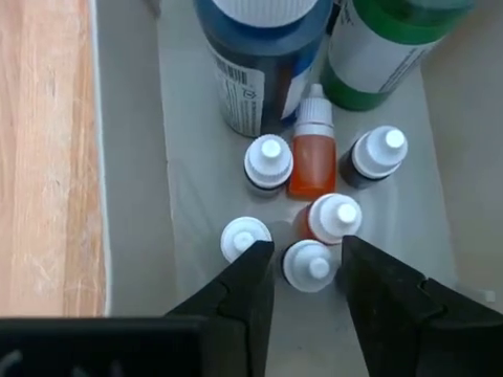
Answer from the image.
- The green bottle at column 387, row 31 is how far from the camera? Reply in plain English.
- The image puts the green bottle at column 387, row 31 at a depth of 3.8 inches.
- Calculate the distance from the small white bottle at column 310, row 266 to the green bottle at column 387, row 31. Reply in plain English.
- The vector from the small white bottle at column 310, row 266 to the green bottle at column 387, row 31 has a length of 3.0 inches.
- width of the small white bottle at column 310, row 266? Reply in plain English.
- The physical width of the small white bottle at column 310, row 266 comes out to 0.7 inches.
